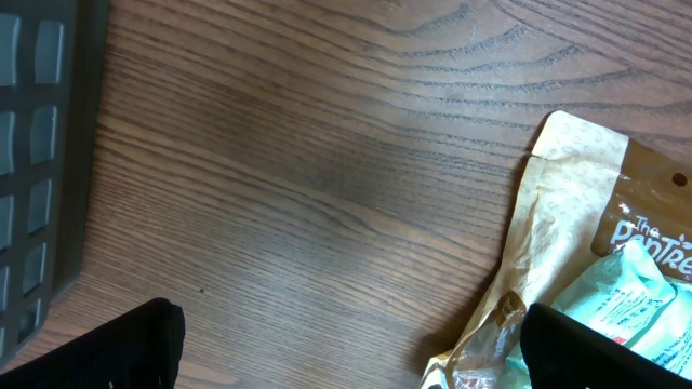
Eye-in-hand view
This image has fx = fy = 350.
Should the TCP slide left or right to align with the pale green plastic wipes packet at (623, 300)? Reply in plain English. The side of the gripper that the pale green plastic wipes packet at (623, 300) is on is the right.
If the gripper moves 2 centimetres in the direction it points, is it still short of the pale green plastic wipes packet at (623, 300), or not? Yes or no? Yes.
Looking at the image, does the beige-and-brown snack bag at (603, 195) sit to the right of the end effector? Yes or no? Yes.
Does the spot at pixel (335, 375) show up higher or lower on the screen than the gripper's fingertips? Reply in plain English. In the picture, the spot at pixel (335, 375) appears lower than the gripper's fingertips.
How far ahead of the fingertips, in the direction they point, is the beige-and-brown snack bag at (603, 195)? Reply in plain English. To be level with the beige-and-brown snack bag at (603, 195), the gripper must still advance 9.7 centimetres.
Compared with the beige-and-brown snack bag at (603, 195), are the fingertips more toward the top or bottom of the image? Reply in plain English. The fingertips are closer to the bottom edge than the beige-and-brown snack bag at (603, 195).
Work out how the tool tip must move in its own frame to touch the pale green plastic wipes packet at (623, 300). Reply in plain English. The hand-frame displacement from the fingertips to the pale green plastic wipes packet at (623, 300) is 12.5 centimetres to the right, 3.9 centimetres down and 4.9 centimetres forward.
